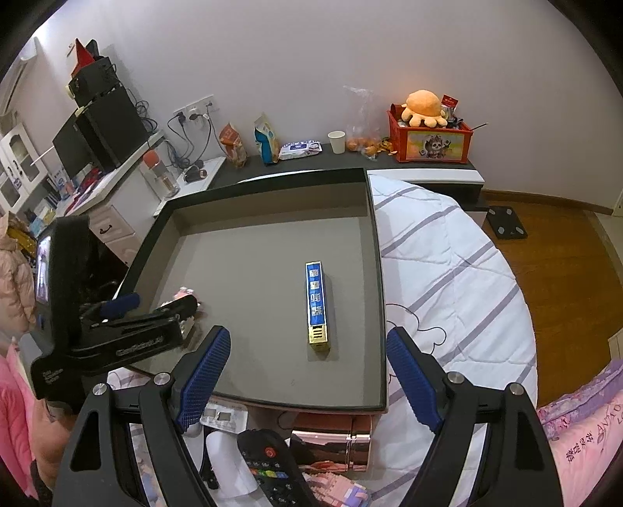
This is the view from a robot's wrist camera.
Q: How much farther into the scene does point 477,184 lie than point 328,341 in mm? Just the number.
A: 550
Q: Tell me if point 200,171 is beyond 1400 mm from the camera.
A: no
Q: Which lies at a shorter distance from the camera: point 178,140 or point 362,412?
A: point 362,412
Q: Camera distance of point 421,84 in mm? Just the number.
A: 720
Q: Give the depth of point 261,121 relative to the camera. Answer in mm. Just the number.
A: 886
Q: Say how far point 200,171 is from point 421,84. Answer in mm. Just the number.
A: 1086
